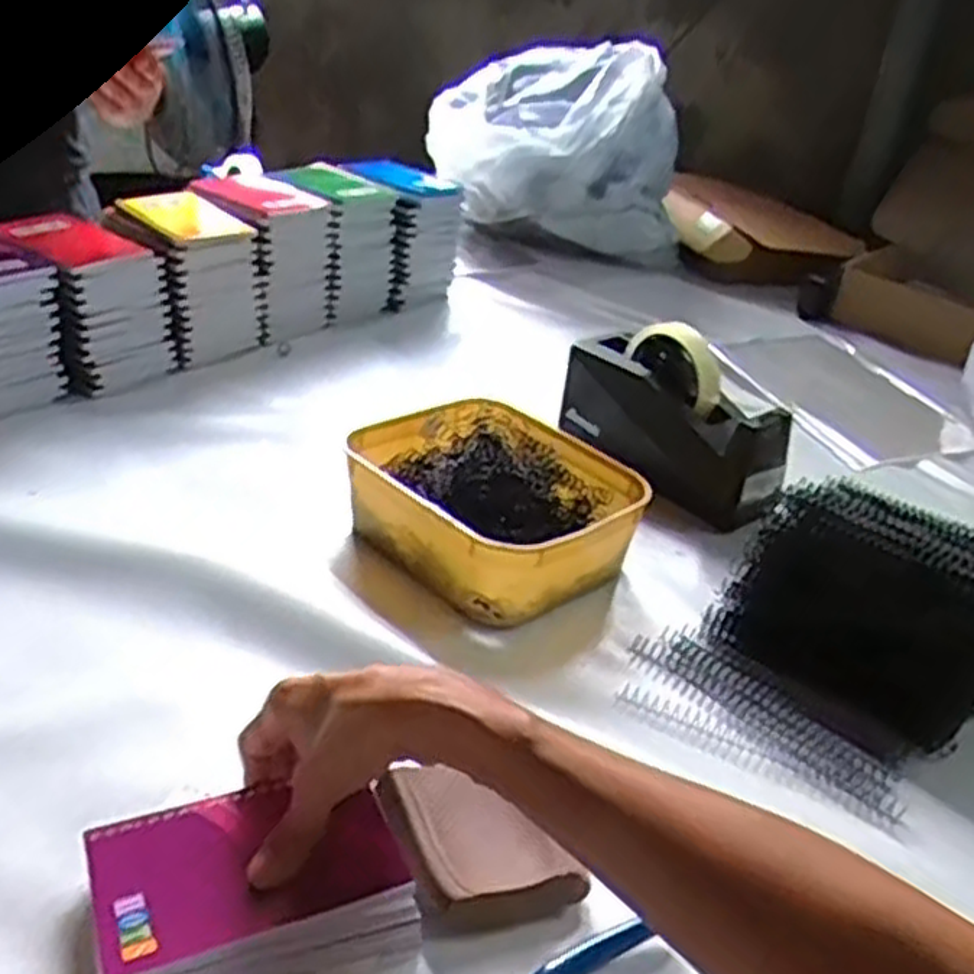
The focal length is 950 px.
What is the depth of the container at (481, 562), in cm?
68.2
